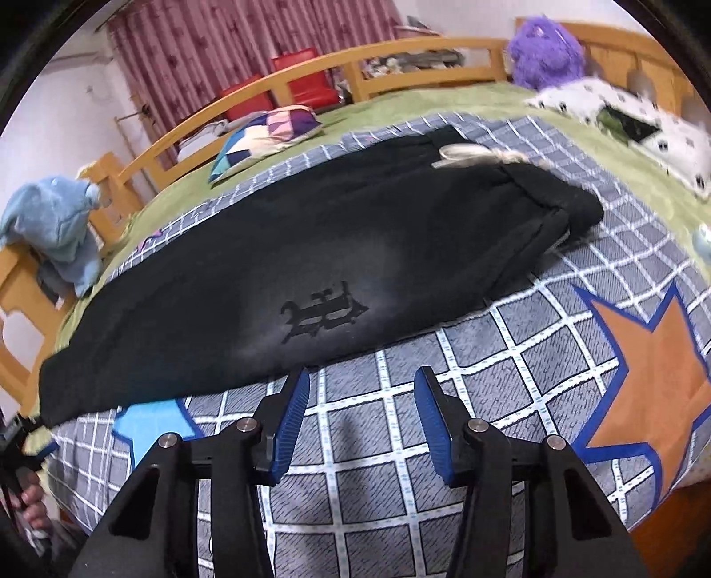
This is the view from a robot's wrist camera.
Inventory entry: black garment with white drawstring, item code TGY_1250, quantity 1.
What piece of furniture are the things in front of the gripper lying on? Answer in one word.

Bed

Depth to the white drawstring seen at x=480, y=156, please.

0.258m.

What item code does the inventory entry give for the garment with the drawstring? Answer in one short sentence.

The item code is TGY_1250.

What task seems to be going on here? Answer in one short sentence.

A black garment seems to be being folded or straightened out.

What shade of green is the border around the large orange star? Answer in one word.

Blue

